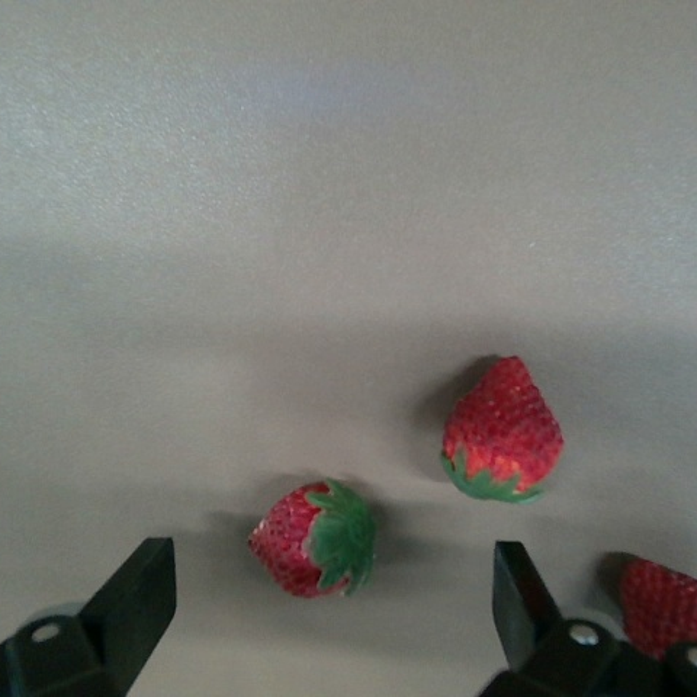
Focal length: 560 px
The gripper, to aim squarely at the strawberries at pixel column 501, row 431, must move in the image up.
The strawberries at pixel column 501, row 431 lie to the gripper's right.
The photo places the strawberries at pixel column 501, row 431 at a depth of fourteen centimetres.
